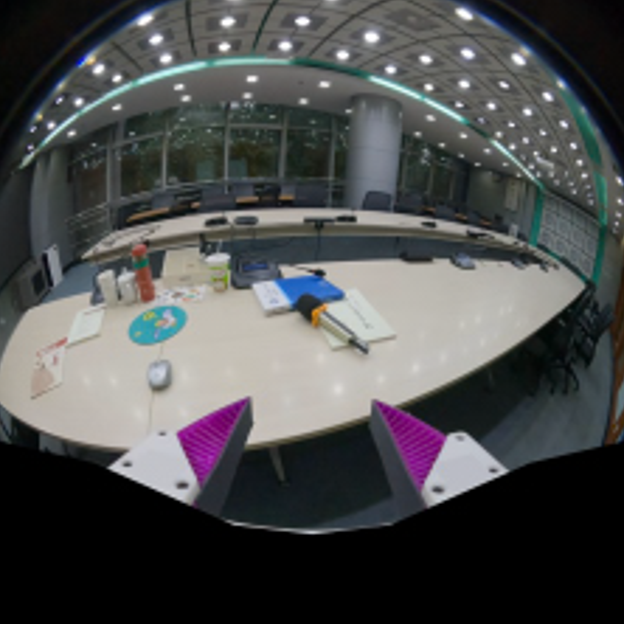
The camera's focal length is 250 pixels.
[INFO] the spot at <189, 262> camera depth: 94.5 cm.
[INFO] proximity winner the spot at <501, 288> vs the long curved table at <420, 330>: The long curved table at <420, 330>.
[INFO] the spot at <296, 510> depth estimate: 86.7 cm.
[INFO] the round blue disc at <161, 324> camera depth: 68.8 cm.
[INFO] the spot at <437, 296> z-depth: 98.5 cm.
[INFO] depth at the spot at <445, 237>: 258.2 cm.
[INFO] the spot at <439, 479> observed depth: 6.6 cm.
